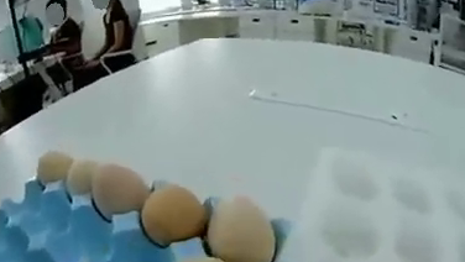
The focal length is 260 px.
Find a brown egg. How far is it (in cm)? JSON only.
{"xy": [241, 239], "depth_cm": 14.4}
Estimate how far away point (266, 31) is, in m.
2.409
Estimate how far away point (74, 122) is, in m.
0.439
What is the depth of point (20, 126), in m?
0.480
